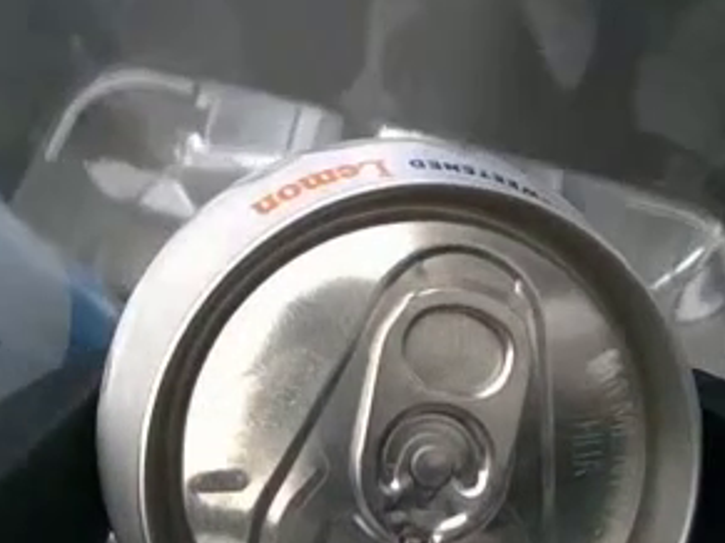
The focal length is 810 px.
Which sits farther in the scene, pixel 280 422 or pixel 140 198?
pixel 140 198

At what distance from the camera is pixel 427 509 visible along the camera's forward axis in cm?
7.5

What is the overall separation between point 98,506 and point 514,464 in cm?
4.6

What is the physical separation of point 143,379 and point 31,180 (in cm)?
21.5

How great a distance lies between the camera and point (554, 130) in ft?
0.83

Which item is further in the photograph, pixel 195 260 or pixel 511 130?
pixel 511 130

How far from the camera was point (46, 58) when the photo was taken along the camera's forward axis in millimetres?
260

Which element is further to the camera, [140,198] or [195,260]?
[140,198]

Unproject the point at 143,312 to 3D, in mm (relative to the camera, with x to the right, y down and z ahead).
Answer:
(-22, 4, 79)

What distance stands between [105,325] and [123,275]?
0.154ft

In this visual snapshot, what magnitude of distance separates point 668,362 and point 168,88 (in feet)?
0.75

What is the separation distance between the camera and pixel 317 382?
0.07m

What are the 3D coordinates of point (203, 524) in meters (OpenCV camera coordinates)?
(-0.015, 0.023, 0.074)

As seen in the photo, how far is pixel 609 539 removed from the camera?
0.261 feet

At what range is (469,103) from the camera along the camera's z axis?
26.4 cm

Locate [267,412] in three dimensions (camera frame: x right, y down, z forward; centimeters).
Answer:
(-0.9, 1.3, 7.4)

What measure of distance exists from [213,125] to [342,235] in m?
0.20

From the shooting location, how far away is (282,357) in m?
0.07

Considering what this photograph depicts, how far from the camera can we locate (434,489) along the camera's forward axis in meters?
0.07

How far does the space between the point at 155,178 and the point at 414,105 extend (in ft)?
0.29

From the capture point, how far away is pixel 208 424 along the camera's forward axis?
0.07 metres
